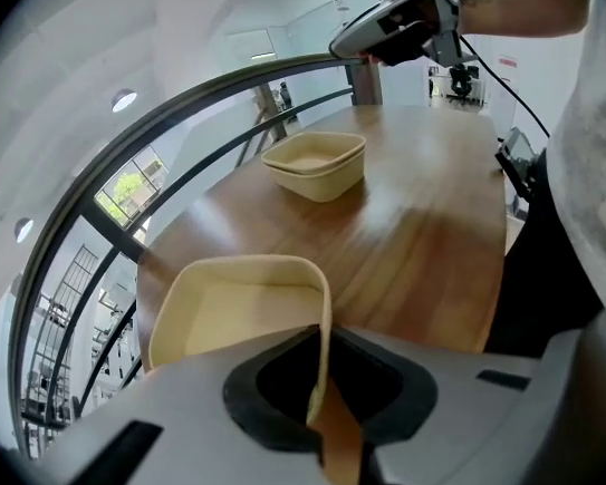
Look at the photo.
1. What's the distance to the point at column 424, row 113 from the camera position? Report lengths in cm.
~36.9 cm
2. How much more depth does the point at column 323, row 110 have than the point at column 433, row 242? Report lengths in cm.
~276.5 cm
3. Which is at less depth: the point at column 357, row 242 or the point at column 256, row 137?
the point at column 357, row 242
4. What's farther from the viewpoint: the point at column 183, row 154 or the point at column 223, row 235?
the point at column 183, row 154
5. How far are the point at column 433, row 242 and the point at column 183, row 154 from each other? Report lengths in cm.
~225.3 cm
